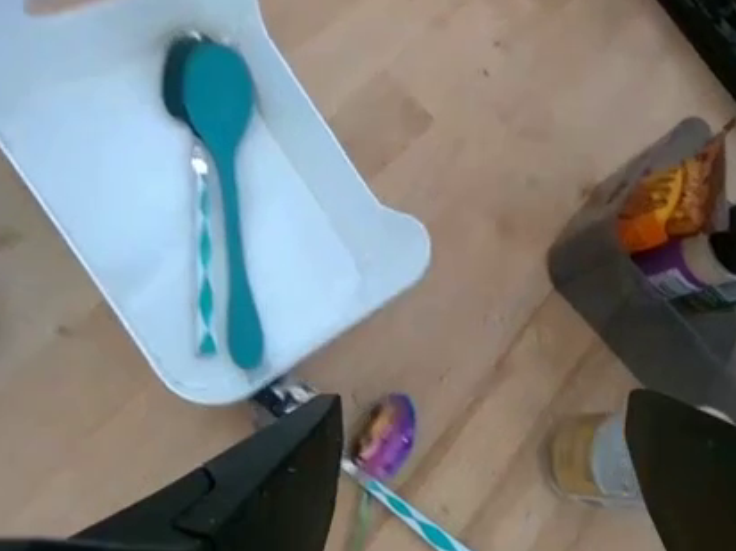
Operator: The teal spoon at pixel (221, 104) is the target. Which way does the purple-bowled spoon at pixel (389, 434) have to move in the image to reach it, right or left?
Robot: Left
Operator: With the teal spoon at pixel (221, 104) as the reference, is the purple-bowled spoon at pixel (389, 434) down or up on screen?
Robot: Down
